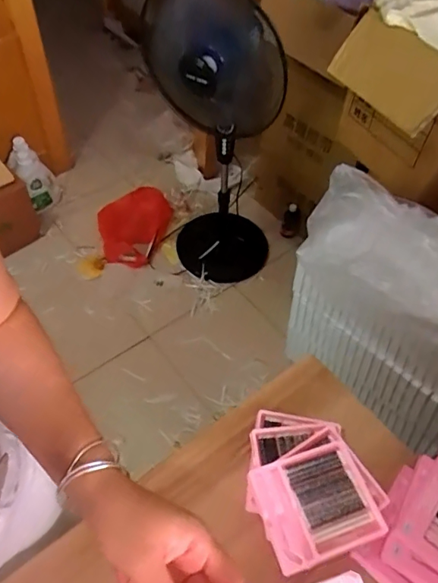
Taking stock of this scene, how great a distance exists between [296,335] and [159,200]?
3.036 ft

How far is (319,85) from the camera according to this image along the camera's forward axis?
1512mm

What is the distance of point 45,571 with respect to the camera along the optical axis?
0.654 metres

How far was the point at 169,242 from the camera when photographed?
79.75 inches

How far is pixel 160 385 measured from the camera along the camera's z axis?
5.559ft

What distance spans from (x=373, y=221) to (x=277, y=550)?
66.0 cm

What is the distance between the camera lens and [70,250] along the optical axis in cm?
199.8

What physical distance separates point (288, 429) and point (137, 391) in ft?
3.307

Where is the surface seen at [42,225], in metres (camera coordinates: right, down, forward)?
(-0.732, -0.276, 1.995)

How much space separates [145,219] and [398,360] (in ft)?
3.928

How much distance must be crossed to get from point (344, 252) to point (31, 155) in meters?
1.480

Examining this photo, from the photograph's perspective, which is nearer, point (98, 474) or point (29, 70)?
point (98, 474)

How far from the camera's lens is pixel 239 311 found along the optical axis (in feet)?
6.039

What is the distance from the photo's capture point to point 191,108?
123.8cm

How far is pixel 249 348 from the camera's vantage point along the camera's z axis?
1764 millimetres

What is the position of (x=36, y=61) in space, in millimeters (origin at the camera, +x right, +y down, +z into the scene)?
(-689, -871, 1813)

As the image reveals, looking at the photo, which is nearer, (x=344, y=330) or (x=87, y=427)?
(x=87, y=427)

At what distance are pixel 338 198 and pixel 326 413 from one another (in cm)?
44.7

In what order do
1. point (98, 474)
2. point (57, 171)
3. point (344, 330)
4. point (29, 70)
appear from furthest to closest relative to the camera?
point (57, 171) → point (29, 70) → point (344, 330) → point (98, 474)

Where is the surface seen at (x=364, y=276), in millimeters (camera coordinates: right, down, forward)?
(317, -32, 1055)

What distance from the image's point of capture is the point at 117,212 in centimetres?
201.9

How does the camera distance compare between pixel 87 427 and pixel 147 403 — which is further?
pixel 147 403

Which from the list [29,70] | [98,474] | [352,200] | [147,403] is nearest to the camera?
[98,474]
